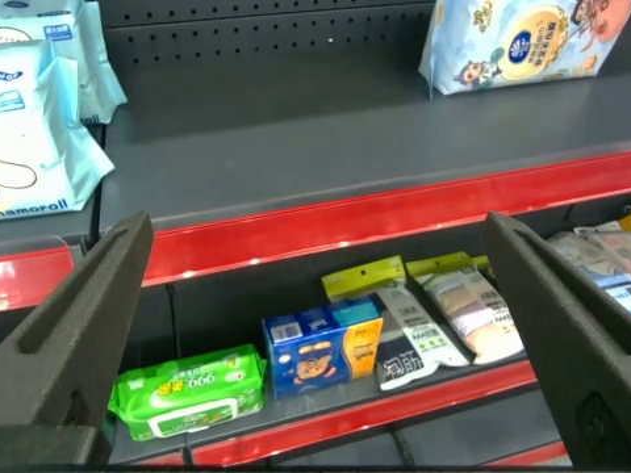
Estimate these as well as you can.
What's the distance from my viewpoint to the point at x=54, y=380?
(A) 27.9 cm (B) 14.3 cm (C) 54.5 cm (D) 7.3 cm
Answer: D
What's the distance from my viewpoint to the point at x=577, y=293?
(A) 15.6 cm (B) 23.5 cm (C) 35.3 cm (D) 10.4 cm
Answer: D
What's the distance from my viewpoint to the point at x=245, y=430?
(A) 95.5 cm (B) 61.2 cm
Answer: B
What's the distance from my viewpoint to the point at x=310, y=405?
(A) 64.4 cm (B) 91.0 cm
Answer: A
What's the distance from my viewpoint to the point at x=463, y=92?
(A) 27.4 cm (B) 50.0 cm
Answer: B
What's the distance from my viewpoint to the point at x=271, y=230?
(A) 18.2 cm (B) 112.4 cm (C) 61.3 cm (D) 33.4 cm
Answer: D
